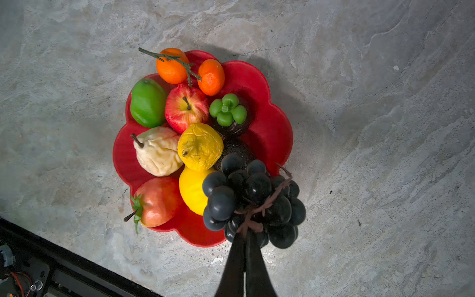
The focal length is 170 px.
Does the yellow fruit @ column 200, row 142 span more than 4.2in in width? (Y/N)
Answer:
N
camera frame: the location of the fruit bowl @ column 268, row 137 relative to the yellow fruit @ column 200, row 142, as left/right, up/down, forward/back distances? [inches] No need to be exact.
Answer:
right 3in / up 0in / forward 3in
